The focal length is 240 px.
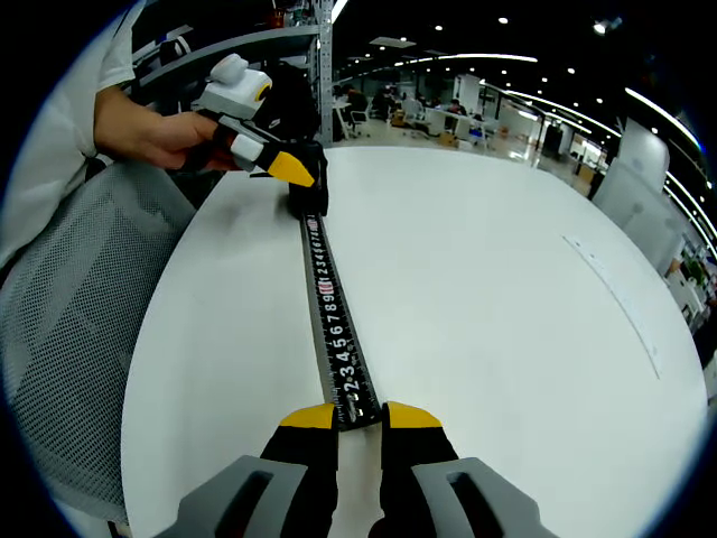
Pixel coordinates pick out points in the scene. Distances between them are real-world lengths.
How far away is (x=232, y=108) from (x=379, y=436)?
0.312 m

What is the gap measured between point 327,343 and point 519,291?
18.7 cm

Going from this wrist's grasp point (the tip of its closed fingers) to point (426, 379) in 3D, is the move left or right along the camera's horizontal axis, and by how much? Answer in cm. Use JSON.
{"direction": "right", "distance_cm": 3.8}

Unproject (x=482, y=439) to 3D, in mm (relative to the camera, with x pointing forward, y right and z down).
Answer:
(111, 75, 98)

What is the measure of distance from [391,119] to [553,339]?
18.068 feet

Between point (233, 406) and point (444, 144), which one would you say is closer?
point (233, 406)

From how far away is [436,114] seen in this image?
12.423 ft

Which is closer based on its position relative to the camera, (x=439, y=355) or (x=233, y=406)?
(x=233, y=406)

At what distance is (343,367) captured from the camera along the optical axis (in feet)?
0.452

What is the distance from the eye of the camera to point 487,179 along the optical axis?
42.3cm

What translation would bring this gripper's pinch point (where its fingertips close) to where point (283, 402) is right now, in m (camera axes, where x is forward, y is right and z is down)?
(0.003, -0.053, 0.013)

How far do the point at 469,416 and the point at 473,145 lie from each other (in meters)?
4.923

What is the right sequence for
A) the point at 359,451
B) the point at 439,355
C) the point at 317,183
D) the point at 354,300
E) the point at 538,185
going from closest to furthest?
the point at 359,451
the point at 439,355
the point at 354,300
the point at 317,183
the point at 538,185

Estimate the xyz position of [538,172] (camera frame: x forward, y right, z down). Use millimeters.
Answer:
(584, 603, -381)

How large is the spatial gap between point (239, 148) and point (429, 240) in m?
0.222

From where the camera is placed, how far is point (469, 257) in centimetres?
23.5

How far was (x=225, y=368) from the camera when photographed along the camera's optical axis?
14.3 centimetres

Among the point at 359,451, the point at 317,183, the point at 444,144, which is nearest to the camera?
the point at 359,451

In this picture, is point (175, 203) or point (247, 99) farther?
point (175, 203)

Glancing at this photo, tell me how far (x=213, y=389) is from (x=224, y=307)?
7.8 cm

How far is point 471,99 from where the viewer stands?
3.864 m

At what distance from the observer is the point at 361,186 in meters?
0.360

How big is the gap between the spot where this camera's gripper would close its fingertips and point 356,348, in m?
0.032

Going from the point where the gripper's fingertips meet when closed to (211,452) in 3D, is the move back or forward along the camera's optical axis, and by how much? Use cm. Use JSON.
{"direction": "back", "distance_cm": 3.0}

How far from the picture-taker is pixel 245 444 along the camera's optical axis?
4.14 inches

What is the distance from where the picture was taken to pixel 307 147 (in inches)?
9.65

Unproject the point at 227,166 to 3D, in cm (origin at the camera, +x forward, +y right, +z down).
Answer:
(24.0, -17.1, -14.8)
